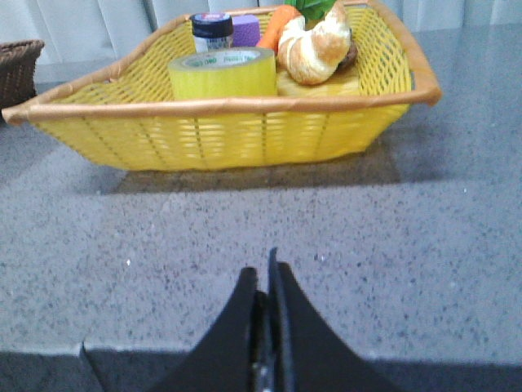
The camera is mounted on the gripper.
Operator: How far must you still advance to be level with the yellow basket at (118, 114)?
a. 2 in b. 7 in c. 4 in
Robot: b
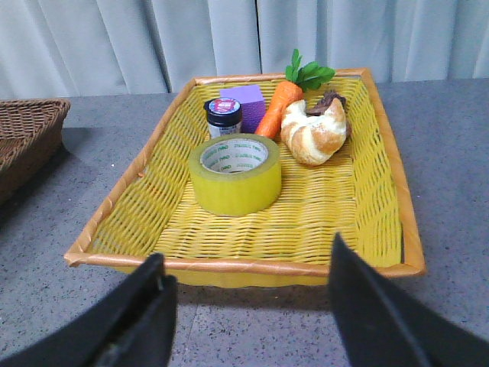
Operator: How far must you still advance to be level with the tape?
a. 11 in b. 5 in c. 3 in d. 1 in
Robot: a
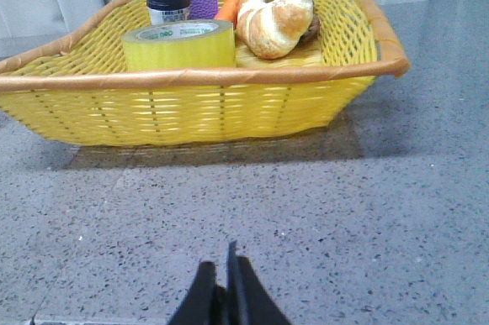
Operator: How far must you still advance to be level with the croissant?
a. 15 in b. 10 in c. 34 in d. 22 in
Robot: a
